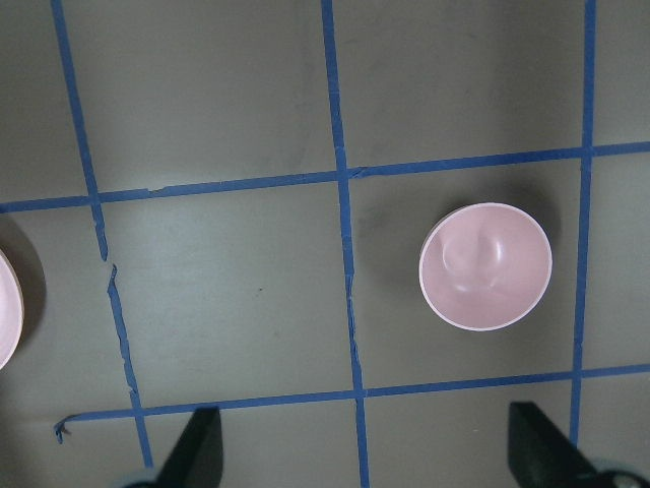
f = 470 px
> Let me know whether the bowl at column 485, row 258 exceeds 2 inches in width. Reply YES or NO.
YES
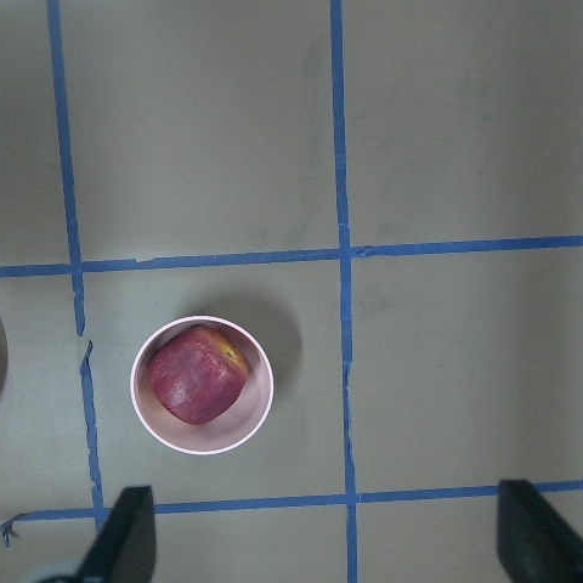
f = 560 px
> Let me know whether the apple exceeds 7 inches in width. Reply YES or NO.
NO
